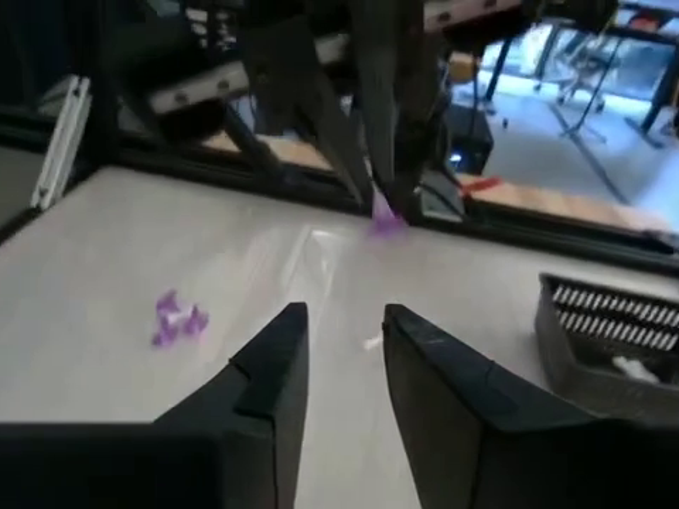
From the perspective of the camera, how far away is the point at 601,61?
408.2cm

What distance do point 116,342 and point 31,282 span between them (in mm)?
108

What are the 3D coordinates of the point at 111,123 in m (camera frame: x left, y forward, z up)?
(0.272, 0.530, 0.156)

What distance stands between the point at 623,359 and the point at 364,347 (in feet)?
0.75

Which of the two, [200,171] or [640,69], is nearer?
[200,171]

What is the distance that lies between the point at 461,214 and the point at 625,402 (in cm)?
27.1

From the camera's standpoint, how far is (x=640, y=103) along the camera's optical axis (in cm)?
410.8

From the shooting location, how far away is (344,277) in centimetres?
45.1

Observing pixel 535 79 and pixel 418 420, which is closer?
pixel 418 420

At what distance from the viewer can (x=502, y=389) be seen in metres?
0.07

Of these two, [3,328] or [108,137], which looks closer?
[3,328]

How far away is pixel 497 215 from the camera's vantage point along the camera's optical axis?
583mm

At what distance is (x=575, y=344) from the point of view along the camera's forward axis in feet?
1.38

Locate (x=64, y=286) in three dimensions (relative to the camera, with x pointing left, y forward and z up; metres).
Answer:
(0.232, 0.374, -0.027)

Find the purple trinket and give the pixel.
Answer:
(385, 214)

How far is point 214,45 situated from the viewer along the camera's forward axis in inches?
7.71

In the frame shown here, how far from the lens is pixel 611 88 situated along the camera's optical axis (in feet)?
13.59

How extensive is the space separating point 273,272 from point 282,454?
0.38 metres
